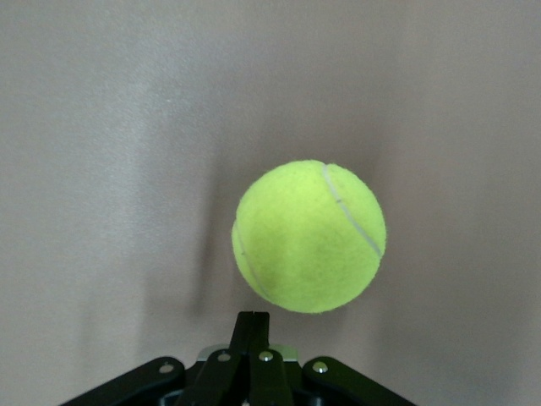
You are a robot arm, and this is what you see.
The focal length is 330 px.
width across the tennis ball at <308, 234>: 0.057 m
